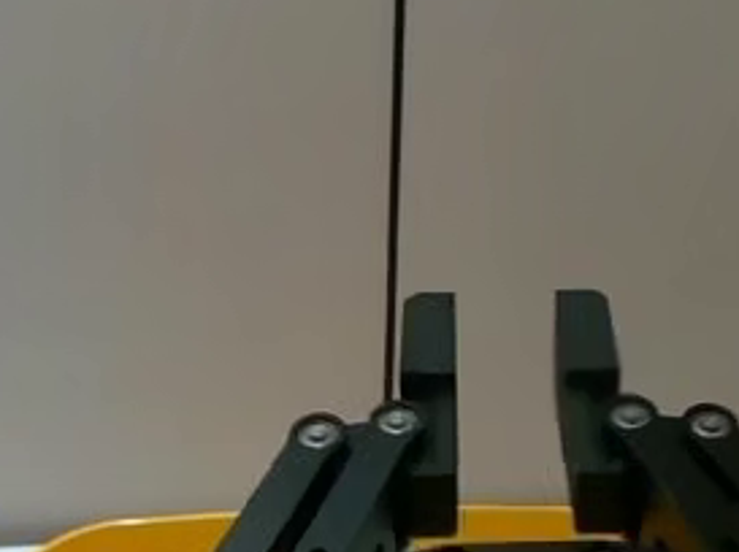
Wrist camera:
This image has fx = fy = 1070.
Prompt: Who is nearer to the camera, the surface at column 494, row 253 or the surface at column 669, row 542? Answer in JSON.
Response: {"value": "surface at column 669, row 542"}

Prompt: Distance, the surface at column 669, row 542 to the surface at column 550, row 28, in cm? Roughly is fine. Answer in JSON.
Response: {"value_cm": 28}

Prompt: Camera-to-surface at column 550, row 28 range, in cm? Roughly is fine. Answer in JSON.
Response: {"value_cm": 40}

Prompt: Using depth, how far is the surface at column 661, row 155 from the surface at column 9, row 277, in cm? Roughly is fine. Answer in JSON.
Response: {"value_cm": 27}

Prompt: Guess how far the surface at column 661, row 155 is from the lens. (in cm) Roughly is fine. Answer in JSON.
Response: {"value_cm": 43}

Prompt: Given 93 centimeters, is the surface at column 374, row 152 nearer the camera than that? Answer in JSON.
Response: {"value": true}

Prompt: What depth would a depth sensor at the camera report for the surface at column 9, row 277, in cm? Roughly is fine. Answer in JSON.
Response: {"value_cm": 44}

